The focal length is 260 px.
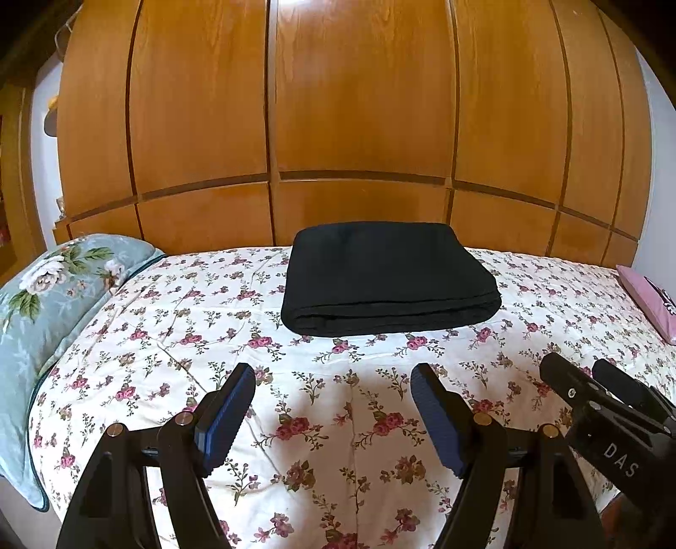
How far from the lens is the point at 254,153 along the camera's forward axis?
46.8cm

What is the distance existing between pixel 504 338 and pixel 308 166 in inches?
18.55

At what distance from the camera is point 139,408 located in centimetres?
19.7

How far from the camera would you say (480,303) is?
0.303m

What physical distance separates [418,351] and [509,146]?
21.06 inches

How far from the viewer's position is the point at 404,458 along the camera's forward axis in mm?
176

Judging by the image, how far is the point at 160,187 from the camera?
1.605 feet

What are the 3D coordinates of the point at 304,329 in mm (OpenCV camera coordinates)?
(-32, 42, 306)

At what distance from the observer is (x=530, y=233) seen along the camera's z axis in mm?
545

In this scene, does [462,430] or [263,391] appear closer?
[462,430]

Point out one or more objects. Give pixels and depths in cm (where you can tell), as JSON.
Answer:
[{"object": "floral bedspread", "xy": [178, 338], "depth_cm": 29.9}, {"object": "black pants", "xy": [387, 279], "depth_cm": 32.0}, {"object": "pink cushion", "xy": [651, 296]}, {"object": "pale green flowered pillow", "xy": [47, 292]}]

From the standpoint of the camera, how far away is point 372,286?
1.006ft

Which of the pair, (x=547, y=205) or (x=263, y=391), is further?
(x=547, y=205)

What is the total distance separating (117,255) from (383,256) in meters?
0.572

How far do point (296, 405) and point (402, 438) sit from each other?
101mm

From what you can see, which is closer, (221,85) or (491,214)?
(221,85)

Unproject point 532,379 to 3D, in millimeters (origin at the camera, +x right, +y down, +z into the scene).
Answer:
(236, 101, 228)

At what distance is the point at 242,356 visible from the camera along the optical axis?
0.278 metres
